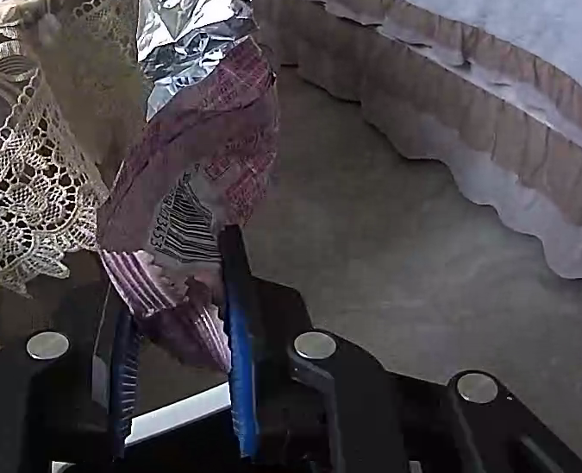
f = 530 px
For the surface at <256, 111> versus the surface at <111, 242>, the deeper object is the surface at <256, 111>.
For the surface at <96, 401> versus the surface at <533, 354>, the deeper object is the surface at <533, 354>.
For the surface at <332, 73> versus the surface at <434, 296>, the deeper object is the surface at <332, 73>.
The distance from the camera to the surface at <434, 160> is 1.020 m.
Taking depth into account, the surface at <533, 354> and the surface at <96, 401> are 0.759 m apart.
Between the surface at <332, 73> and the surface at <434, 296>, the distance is 0.576 m.
